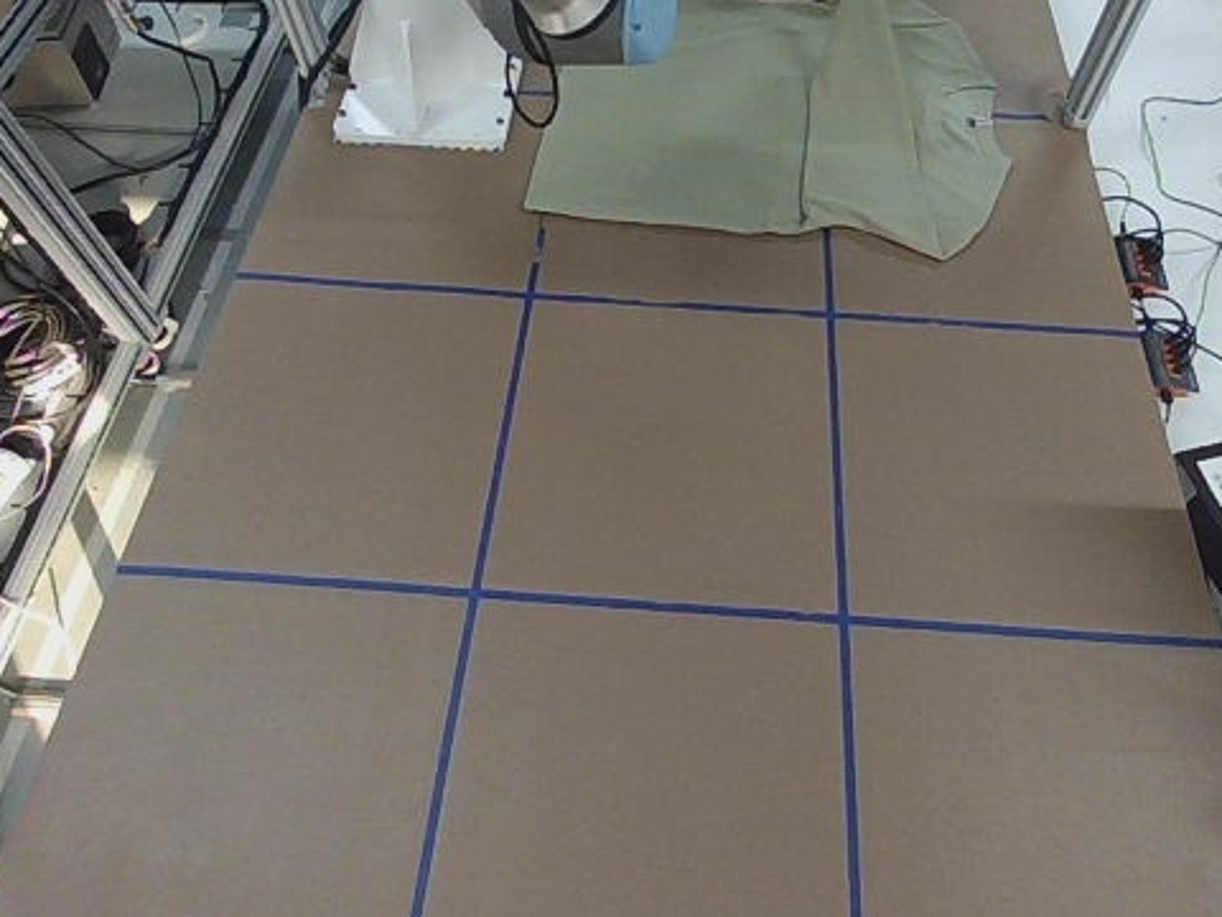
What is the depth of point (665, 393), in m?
1.166
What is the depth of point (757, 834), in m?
0.890
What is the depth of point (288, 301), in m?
1.247
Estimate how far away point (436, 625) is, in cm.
100.3
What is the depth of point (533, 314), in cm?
123.5
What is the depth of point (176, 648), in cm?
98.7
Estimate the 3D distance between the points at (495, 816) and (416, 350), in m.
0.552
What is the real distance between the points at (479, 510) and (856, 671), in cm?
44.8
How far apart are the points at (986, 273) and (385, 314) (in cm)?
81.0
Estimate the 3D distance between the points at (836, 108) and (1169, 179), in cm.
56.7
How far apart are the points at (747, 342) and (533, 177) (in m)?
0.412
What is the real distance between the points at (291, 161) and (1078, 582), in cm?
118.6
